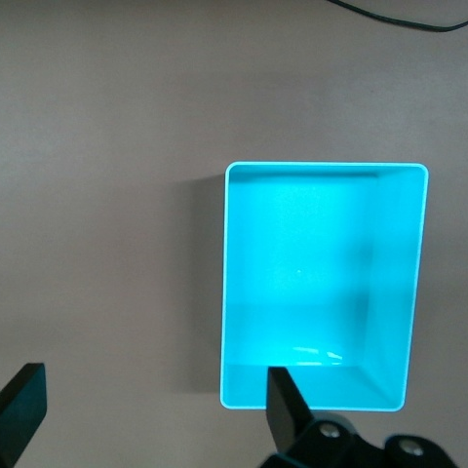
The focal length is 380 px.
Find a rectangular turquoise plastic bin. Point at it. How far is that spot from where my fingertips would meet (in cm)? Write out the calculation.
Where the fingertips would meet: at (159, 372), depth ≈ 16.4 cm
Rectangular turquoise plastic bin: at (322, 243), depth ≈ 55.5 cm
Ahead = object depth - fingertip depth = 55.5 - 16.4 = 39.1 cm
Right of the fingertips ≈ 21.4 cm
Down from the fingertips ≈ -4.8 cm
Total distance = sqrt(ahead^2 + right^2 + down^2) = sqrt(39.1^2 + 21.4^2 + (-4.8)^2) = 44.8 cm
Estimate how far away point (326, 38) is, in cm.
51.6
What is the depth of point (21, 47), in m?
0.529
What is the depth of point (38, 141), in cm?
54.8
